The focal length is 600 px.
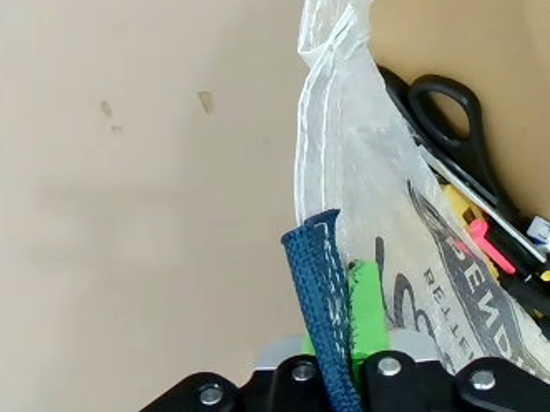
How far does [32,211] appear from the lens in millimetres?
342

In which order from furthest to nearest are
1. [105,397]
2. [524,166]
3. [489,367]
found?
1. [105,397]
2. [524,166]
3. [489,367]

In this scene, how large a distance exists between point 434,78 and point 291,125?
0.140 metres

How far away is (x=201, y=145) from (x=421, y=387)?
0.262 meters

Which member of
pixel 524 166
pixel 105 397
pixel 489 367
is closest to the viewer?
pixel 489 367

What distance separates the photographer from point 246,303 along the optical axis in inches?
13.46

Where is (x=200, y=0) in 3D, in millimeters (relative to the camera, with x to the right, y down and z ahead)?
(-48, -122, 347)

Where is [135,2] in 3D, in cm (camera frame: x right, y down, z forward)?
(-8.8, -12.1, 34.6)

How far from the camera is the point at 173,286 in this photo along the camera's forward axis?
0.342 metres

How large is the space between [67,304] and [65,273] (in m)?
0.018

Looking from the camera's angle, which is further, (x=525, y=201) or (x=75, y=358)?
(x=75, y=358)

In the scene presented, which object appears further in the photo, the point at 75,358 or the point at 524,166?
the point at 75,358

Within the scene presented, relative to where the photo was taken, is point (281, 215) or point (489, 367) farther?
point (281, 215)

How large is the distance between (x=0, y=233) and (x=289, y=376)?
0.937ft

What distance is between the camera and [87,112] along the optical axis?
1.129 ft

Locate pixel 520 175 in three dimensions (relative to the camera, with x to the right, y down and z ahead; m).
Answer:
(0.097, -0.012, 0.224)

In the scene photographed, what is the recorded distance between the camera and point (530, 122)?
19.7 centimetres

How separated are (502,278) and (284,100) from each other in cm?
17.3

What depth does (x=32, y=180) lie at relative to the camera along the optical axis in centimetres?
34.3

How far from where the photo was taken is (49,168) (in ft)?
1.125

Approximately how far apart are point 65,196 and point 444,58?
236mm

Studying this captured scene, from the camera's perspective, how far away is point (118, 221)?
343 millimetres

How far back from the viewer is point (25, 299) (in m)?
0.341
